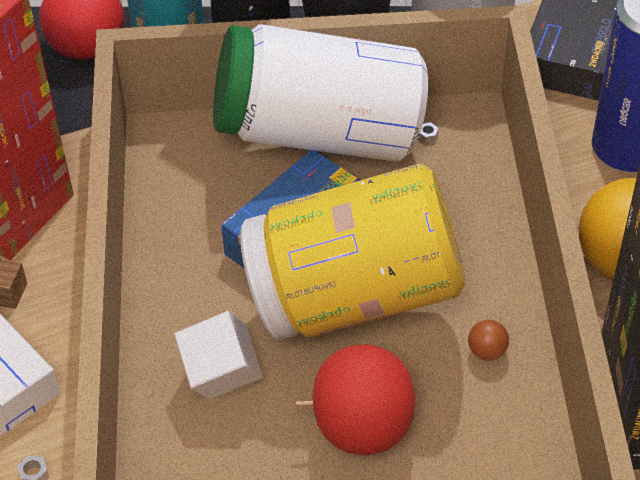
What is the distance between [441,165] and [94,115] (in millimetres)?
245

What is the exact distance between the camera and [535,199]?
0.93m

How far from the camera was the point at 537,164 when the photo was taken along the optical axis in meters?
0.92

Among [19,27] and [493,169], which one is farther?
[493,169]

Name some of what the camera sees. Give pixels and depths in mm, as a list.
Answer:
- cube (218, 355): 849 mm
- ball (488, 340): 877 mm

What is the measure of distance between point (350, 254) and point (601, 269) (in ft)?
0.61

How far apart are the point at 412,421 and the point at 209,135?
0.28 meters

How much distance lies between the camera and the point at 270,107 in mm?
919

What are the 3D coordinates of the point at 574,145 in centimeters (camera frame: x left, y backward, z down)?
(-18.2, -101.6, -6.8)

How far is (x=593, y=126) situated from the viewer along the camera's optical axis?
3.371 feet

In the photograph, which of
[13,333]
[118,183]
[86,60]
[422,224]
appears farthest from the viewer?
[86,60]

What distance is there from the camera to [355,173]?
999mm

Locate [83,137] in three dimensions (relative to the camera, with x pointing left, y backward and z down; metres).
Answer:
(0.171, -1.030, -0.074)

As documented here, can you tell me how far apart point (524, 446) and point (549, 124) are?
21.3 centimetres

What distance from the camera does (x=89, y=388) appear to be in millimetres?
801

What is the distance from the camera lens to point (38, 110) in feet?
3.00

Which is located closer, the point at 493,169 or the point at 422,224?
the point at 422,224

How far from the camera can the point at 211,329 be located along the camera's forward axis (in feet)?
2.81
